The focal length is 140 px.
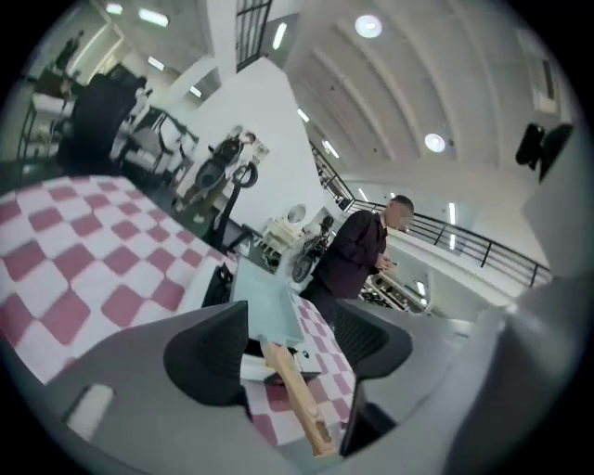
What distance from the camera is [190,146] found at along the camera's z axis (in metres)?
2.204

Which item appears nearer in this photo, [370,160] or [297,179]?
[297,179]

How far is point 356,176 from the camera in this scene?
7.570m

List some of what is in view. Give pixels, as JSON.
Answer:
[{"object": "stove", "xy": [251, 365]}, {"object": "pan", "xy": [264, 301]}, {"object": "handle", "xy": [297, 394]}]

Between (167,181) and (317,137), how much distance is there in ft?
27.225

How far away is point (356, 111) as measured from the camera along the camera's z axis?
4618 millimetres

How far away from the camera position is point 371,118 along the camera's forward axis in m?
4.334

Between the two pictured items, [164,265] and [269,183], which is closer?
[164,265]

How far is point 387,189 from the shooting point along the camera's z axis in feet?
21.221

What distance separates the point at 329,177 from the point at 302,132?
3091 mm

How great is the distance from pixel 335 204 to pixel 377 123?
13.208 feet

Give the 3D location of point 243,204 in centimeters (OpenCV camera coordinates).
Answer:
(-124.1, -77.8, 330.9)

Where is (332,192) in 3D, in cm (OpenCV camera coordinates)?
(180.4, -202.8, 623.4)

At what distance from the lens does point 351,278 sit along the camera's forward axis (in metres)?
0.937

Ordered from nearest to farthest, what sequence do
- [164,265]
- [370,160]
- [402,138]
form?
1. [164,265]
2. [402,138]
3. [370,160]

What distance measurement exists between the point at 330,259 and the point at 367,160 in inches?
318.54

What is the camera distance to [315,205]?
13.181 feet

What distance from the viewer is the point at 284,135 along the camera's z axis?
2.992 m
